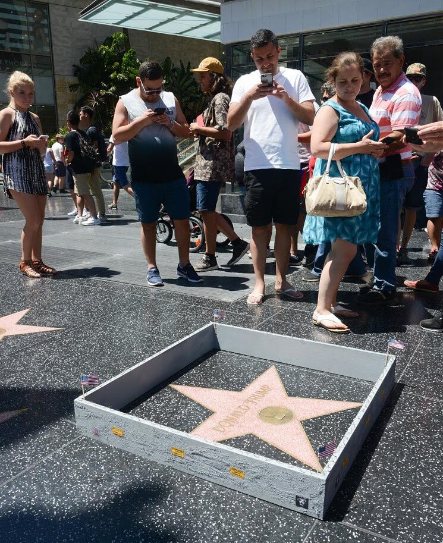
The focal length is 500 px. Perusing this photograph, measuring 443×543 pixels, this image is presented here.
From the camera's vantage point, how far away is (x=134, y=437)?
214 cm

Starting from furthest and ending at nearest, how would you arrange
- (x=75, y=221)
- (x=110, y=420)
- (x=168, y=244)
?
1. (x=75, y=221)
2. (x=168, y=244)
3. (x=110, y=420)

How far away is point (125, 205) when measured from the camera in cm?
1250

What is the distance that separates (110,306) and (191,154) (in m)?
12.7

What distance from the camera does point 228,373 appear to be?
9.81 ft

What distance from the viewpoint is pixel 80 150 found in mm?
8727

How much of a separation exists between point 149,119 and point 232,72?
736cm

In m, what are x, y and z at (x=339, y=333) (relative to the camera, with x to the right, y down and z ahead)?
(0.86, 0.45, 3.65)

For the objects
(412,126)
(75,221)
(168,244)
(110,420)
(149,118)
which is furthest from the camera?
(75,221)

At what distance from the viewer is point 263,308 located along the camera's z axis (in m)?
4.22

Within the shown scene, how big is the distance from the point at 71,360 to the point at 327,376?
1596 millimetres

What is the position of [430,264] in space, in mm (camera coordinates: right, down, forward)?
(2381, -81, 5695)

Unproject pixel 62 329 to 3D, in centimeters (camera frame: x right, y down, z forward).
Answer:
(-119, 43, 376)

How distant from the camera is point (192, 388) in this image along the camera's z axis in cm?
280

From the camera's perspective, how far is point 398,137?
3600mm

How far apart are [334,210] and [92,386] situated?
6.09 ft

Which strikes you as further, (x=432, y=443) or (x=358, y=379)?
(x=358, y=379)

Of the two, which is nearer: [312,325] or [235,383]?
[235,383]

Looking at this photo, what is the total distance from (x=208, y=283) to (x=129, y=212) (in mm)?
6654

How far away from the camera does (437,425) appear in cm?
243

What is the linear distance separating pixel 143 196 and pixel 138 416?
2.64m

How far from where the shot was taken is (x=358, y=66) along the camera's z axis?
3.31 meters

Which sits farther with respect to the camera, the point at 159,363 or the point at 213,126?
the point at 213,126
